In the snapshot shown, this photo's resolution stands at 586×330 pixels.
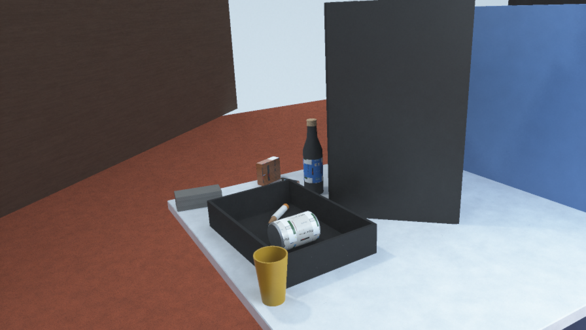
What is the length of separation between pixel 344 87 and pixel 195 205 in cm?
56.4

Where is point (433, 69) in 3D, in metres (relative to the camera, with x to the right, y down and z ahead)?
(0.333, -0.227, 1.129)

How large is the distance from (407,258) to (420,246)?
0.218ft

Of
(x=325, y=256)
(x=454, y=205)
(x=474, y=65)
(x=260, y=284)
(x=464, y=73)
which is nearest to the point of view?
(x=260, y=284)

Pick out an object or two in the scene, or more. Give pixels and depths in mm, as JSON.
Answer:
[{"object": "marker", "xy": [278, 213], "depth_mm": 1306}, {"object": "block", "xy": [196, 197], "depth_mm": 1402}, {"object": "bottle", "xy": [312, 159], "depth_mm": 1431}, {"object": "can", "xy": [294, 230], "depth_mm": 1115}]

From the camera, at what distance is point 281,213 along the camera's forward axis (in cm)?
131.6

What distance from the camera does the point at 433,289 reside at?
96.8 cm

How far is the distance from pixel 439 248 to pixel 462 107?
0.34 m

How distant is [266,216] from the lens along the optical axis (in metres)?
1.33

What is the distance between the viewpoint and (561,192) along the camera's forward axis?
131.8 cm

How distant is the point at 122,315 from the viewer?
2.17 meters

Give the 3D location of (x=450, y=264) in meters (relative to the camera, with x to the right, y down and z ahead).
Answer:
(0.349, 0.220, 1.054)

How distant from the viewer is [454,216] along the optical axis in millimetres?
1232

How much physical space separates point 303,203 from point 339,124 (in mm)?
262

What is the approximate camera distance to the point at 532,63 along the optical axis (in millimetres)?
1321

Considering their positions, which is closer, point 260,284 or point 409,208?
point 260,284

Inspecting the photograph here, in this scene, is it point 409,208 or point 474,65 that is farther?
point 474,65

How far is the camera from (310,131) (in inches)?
55.89
